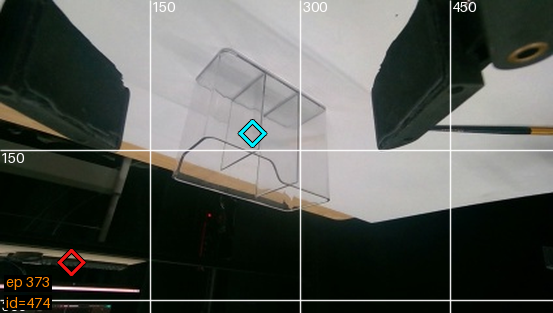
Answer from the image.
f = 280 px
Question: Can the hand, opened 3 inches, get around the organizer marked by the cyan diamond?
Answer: no

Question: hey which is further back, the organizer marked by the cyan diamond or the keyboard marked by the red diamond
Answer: the keyboard

